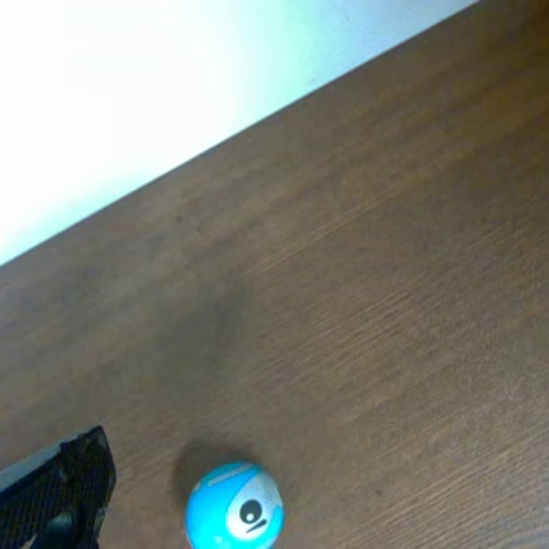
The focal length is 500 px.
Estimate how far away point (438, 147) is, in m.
0.428
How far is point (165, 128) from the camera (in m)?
0.432
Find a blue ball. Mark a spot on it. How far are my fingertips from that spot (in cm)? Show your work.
Where the fingertips would meet: at (348, 454), depth ~ 9.5 cm
Blue ball: at (237, 516), depth ~ 28.0 cm
Forward = object depth - fingertip depth = 28.0 - 9.5 = 18.5 cm
Right of the fingertips ~ -6.4 cm
Down from the fingertips ~ 10.4 cm
Total distance = sqrt(forward**2 + right**2 + down**2) = sqrt(18.5**2 + (-6.4)**2 + 10.4**2) = 22.2 cm
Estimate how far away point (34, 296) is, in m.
0.437
